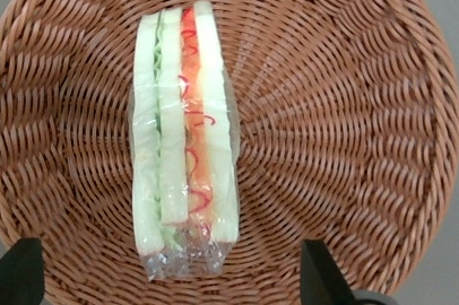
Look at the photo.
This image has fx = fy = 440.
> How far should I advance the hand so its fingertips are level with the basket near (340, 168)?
0.139 m from the fingertips.
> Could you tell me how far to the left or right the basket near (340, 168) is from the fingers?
Estimate: 0.105 m right.
